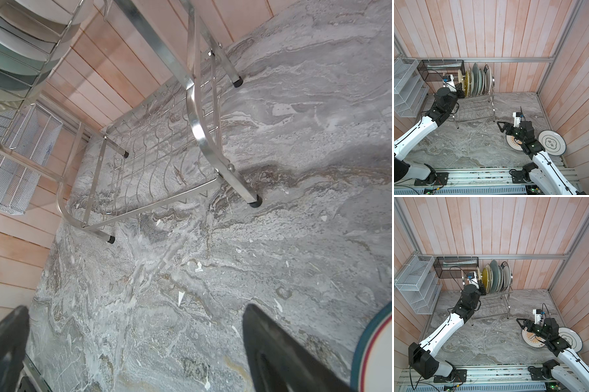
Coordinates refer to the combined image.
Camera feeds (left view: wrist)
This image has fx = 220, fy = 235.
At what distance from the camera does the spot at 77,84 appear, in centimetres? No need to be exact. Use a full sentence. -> From the lens, the spot at 77,84 is about 64 centimetres away.
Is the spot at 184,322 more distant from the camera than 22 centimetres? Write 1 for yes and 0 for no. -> 1
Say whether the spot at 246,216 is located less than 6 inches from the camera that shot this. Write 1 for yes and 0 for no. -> 0
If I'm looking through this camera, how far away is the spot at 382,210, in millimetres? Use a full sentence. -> The spot at 382,210 appears at a camera distance of 258 millimetres.
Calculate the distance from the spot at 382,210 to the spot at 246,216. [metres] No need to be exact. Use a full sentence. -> The distance of the spot at 382,210 from the spot at 246,216 is about 0.12 metres.
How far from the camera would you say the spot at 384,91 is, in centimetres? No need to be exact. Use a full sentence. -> The estimated depth of the spot at 384,91 from the camera is 30 centimetres.
